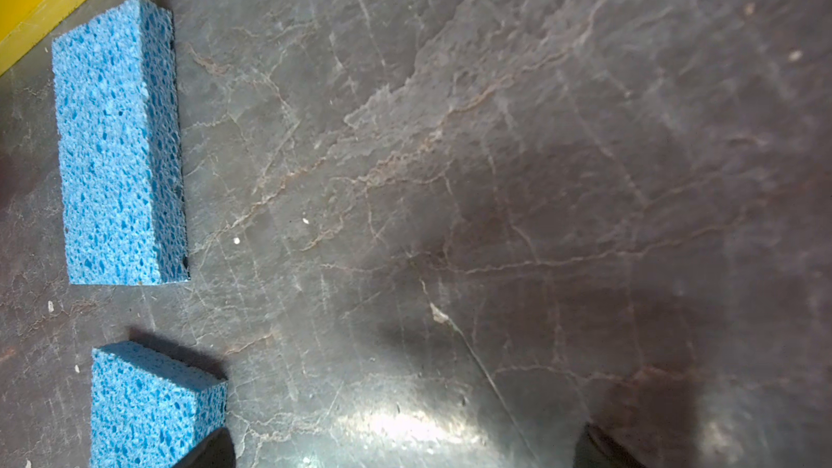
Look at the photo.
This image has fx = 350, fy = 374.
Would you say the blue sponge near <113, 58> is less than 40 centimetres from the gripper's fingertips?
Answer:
yes
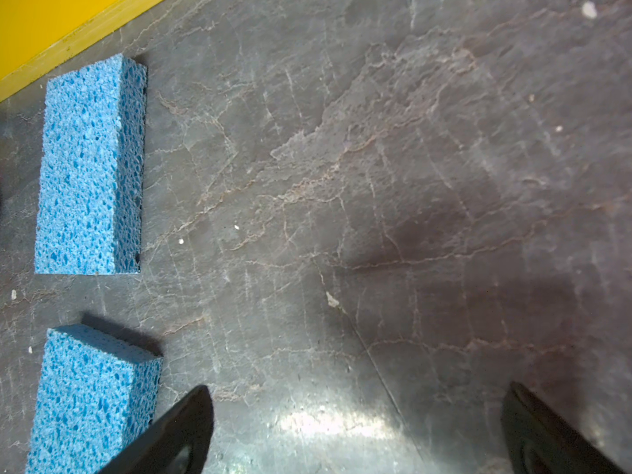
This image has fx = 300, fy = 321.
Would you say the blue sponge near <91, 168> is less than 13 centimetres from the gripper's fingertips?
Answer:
no
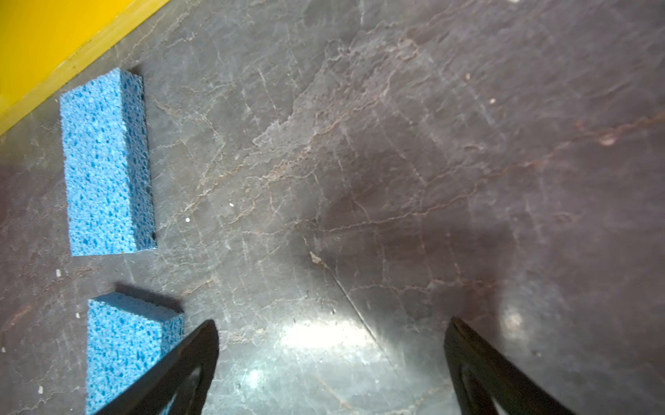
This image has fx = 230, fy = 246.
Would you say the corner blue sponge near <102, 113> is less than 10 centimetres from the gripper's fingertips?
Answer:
no
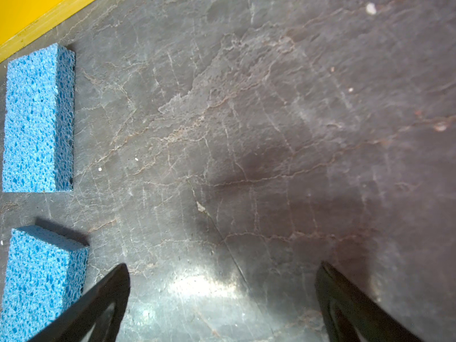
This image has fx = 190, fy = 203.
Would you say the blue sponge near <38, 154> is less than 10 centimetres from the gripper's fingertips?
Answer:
no
